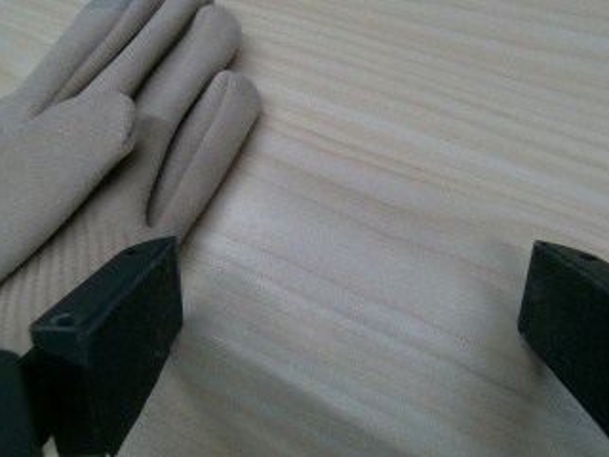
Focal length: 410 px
far object the surface at 244,189 vs the surface at 318,54 ... the surface at 318,54
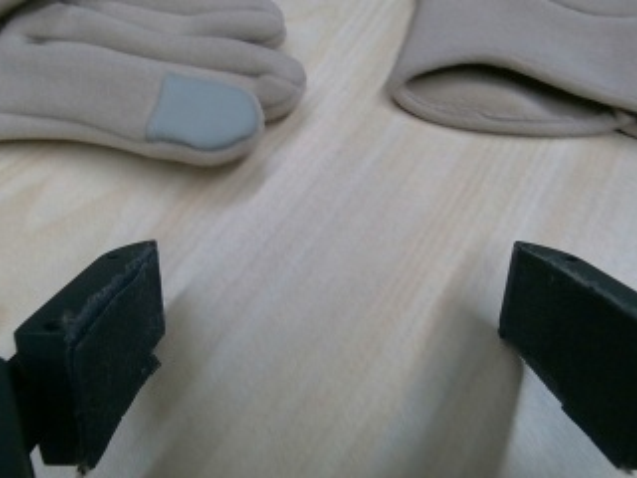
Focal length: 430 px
far object the surface at 325,435 vs the surface at 407,104 ... the surface at 407,104
